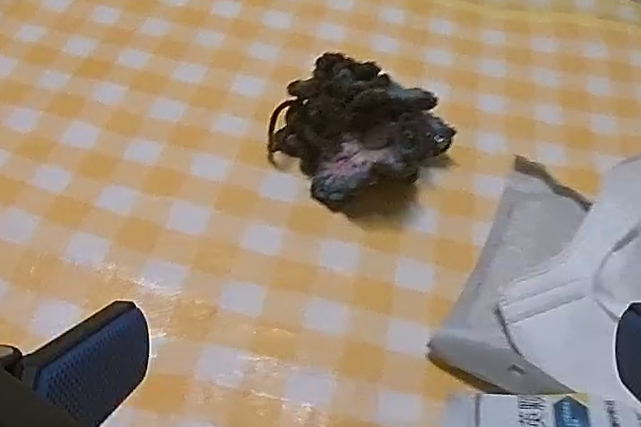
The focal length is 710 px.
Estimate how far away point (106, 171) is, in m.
0.35
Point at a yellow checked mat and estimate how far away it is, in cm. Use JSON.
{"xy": [24, 116], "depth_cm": 36.9}
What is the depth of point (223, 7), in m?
0.49
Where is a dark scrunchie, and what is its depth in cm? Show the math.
Pixel: (361, 130)
Opposite edges: (308, 180), (401, 85)
Size in pixels = √((401 - 308)² + (180 - 85)²) = 133 px
True size ≈ 7.1 cm
Depth = focal length × true size / size in pixels = 710 × 7.1 / 133 = 37.9 cm
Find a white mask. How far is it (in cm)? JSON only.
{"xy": [612, 268], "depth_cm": 32.4}
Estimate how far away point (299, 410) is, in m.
0.28
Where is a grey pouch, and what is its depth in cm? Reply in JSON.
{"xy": [508, 249], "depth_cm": 35.0}
